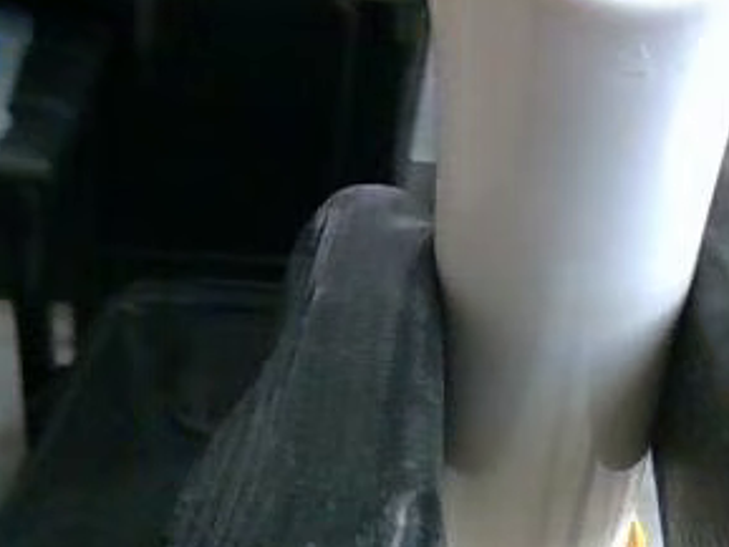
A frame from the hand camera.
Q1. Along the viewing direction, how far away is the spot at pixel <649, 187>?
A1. 6.7 cm

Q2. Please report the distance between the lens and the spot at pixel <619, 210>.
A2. 6.8 cm

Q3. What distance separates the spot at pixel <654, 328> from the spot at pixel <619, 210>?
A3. 1.3 cm

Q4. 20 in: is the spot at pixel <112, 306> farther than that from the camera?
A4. yes

